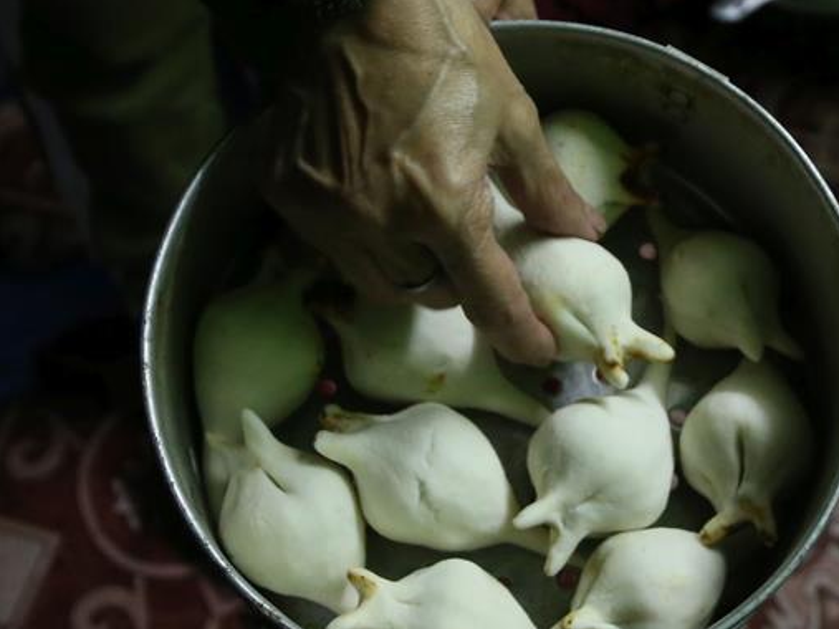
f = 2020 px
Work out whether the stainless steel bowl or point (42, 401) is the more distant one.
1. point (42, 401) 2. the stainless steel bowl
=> 1
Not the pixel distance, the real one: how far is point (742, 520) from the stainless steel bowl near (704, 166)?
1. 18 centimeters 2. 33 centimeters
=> 1
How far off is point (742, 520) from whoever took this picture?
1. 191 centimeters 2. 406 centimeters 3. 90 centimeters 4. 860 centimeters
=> 3
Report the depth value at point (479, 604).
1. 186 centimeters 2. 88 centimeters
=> 2
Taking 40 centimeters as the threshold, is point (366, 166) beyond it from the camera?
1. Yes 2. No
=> 1
